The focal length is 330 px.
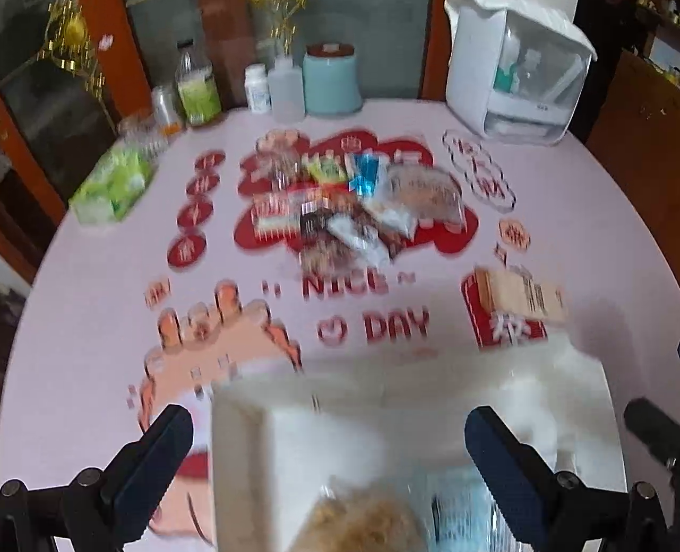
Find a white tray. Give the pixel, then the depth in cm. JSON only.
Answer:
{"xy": [243, 488], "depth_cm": 20.2}

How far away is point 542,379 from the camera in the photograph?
0.899 feet

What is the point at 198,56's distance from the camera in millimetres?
464

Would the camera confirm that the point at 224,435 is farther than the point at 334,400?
No

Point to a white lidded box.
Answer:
(514,63)

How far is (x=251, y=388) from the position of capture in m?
0.219

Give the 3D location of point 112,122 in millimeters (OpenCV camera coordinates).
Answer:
(-547, -403, 598)

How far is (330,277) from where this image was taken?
0.356m

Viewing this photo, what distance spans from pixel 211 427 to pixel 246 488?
0.244 ft

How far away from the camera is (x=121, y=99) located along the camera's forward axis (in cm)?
51.8

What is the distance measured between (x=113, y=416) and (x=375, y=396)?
0.884 feet

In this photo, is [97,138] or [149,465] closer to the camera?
[149,465]

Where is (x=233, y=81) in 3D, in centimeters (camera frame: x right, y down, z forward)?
(-21.9, -42.9, 58.9)

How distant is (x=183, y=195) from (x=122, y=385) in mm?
293

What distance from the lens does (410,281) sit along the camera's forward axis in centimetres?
35.3

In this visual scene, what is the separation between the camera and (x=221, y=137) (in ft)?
1.782

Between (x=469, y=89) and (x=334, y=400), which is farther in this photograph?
(x=469, y=89)

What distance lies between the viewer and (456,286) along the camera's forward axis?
0.350 metres

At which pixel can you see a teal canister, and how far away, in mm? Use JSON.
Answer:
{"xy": [330, 82], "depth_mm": 513}

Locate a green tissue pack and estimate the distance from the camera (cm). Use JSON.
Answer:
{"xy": [115, 185], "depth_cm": 42.1}

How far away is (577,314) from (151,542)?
53.7cm
